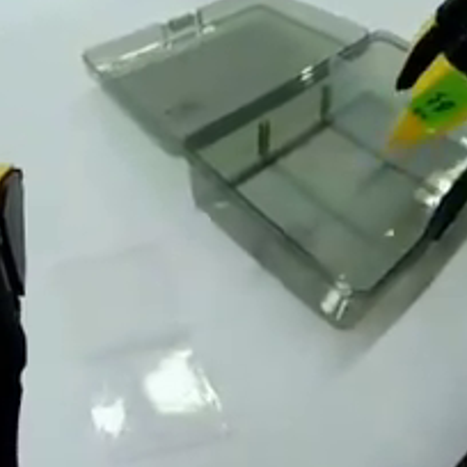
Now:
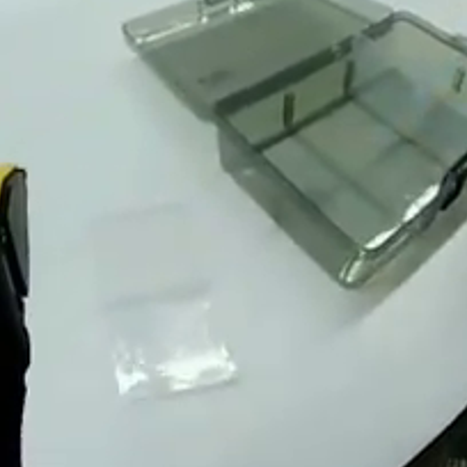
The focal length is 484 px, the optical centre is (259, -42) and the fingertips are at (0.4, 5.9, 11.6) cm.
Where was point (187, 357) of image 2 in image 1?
[176, 408]
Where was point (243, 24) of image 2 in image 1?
[210, 48]
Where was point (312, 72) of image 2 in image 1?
[287, 98]
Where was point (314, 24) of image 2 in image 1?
[285, 46]
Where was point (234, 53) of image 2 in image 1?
[201, 81]
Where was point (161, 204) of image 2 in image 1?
[133, 246]
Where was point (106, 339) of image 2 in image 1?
[90, 393]
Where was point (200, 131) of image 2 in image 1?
[170, 167]
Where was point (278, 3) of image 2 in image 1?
[245, 26]
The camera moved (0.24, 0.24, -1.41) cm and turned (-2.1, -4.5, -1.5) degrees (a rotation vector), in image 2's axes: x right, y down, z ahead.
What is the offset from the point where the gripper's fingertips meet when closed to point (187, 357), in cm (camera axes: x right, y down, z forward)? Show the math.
In image 1: (176, 408)
Lens distortion: too large to triangulate
Depth by eye ≈ 12.4 cm
Right of the camera ≈ -2.5 cm
Down from the camera ≈ 13.8 cm
From the fingertips = (right, down, depth) - fingertips = (-2.5, 13.8, 12.4) - (0.4, 5.9, 11.6) = (-2.9, 7.9, 0.8) cm
Is that point where the fingertips would close? no
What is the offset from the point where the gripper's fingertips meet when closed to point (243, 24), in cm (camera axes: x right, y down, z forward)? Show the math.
In image 1: (210, 48)
Lens distortion: small
Corrected for the turn = (210, 48) rotated by (2.1, 4.5, 1.5) degrees = (246, 29)
Shift in y = 29 - 24 = 5 px, too small to triangulate
Depth by eye ≈ 28.4 cm
Right of the camera = (x - centre x) × depth / focal length = (243 - 259) × 28.4 / 484 = -0.9 cm
Down from the camera = (y - centre y) × depth / focal length = (24 - (-42)) × 28.4 / 484 = 3.9 cm
From the fingertips = (right, down, depth) - fingertips = (-0.9, 3.9, 28.4) - (0.4, 5.9, 11.6) = (-1.3, -2.0, 16.8) cm
Is that point where the fingertips would close? no
